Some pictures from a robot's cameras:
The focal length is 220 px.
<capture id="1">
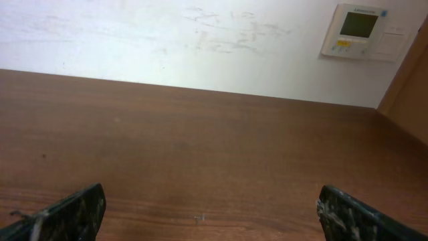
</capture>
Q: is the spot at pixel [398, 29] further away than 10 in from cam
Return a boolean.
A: True
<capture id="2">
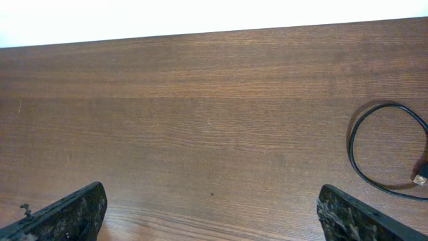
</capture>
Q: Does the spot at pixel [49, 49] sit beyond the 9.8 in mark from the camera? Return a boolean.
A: True
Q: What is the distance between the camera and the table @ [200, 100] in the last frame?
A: About 17.8 in.
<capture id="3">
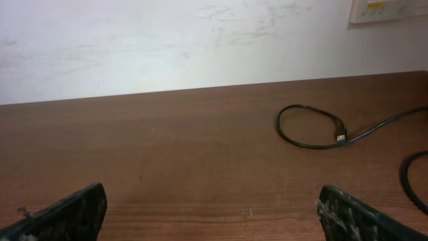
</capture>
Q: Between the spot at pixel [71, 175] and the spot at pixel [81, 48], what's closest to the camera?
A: The spot at pixel [71, 175].
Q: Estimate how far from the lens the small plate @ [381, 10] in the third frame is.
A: About 20.0 in.
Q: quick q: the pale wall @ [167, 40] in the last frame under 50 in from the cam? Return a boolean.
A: True
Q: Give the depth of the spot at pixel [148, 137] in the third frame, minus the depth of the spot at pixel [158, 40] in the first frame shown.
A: -4.6 in.
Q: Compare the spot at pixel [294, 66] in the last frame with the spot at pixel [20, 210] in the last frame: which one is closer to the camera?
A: The spot at pixel [20, 210] in the last frame.
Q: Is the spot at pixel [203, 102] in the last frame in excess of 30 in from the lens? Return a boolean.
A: False
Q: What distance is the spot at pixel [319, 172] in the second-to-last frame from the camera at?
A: About 14.8 in.
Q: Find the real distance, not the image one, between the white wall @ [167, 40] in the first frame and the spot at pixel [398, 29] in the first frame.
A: About 23.4 in.
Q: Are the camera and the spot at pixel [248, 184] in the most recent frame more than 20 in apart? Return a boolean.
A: False
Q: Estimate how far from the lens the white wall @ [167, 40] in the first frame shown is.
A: About 21.8 in.
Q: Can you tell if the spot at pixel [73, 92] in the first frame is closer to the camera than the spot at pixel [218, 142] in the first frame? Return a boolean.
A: False
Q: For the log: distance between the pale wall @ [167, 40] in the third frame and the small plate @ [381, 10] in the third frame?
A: About 20.5 in.
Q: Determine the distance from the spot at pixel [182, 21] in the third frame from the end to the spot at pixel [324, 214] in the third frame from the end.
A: About 21.2 in.
